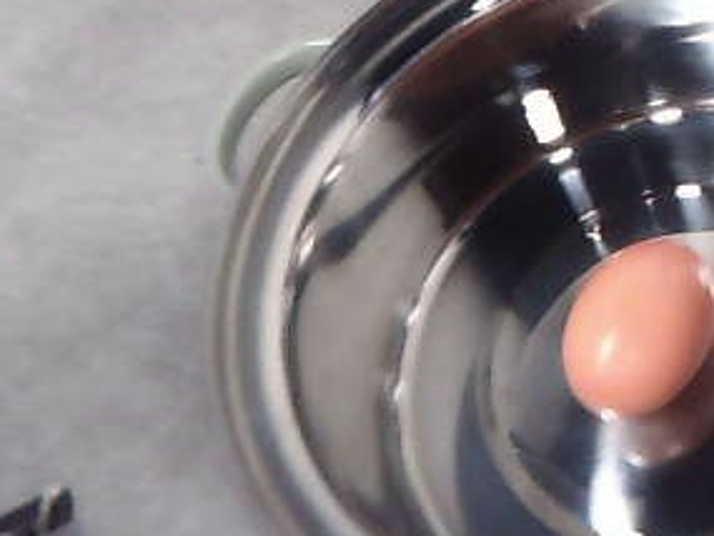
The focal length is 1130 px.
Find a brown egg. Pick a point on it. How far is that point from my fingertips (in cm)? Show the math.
Where the fingertips would meet: pixel (480, 519), depth ≈ 13.4 cm
Brown egg: pixel (642, 324), depth ≈ 33.0 cm
Ahead = object depth - fingertip depth = 33.0 - 13.4 = 19.6 cm
Right of the fingertips ≈ 4.7 cm
Down from the fingertips ≈ -1.9 cm
Distance = sqrt(ahead^2 + right^2 + down^2) = sqrt(19.6^2 + 4.7^2 + (-1.9)^2) = 20.2 cm
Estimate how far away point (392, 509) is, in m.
0.34
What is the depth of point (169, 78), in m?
0.59
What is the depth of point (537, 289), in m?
0.41
